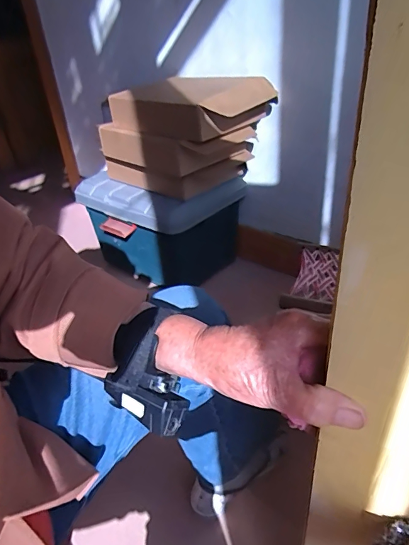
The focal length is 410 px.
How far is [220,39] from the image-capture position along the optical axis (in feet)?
3.867

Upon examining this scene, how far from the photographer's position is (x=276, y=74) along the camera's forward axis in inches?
43.70

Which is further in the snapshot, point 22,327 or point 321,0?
point 321,0

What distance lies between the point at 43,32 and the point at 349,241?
6.363ft

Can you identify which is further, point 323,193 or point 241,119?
point 323,193

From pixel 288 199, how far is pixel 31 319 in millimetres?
1086

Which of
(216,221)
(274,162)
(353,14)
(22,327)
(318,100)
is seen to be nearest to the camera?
(22,327)

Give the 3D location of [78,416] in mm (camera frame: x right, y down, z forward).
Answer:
(-138, 158, 449)

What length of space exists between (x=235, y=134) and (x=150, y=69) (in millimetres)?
543

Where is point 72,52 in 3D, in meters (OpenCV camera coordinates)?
(-0.530, -0.880, 1.630)

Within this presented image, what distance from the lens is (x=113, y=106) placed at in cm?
118.2

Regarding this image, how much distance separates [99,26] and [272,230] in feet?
3.185

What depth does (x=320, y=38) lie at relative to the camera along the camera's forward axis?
1045mm

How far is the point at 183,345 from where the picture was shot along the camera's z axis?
283mm

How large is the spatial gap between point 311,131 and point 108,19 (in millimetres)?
841

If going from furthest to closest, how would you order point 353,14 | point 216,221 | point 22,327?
1. point 216,221
2. point 353,14
3. point 22,327

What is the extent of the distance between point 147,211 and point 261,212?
405mm

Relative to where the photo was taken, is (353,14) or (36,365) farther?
(353,14)

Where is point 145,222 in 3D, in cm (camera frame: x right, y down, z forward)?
(-16.9, -14.4, 117.1)

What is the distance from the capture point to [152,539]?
720 mm

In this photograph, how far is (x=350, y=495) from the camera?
278mm

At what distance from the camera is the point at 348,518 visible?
295 mm

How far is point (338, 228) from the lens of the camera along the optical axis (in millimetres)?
1209
